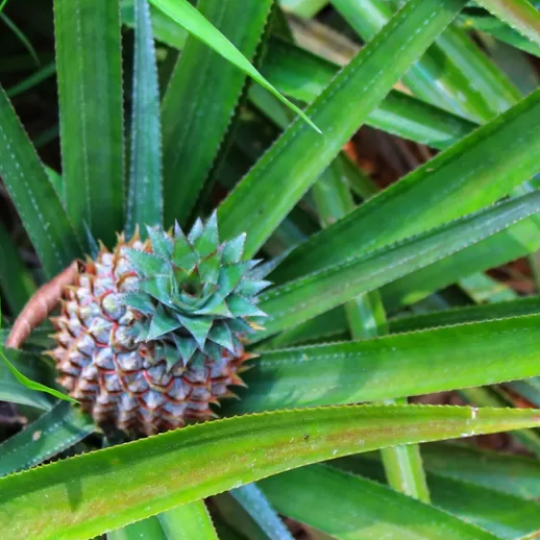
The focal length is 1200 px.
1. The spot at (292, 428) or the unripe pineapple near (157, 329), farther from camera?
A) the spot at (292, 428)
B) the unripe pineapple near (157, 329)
B
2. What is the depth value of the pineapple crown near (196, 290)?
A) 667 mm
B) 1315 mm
A
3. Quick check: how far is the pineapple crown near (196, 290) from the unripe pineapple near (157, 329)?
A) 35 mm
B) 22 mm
A
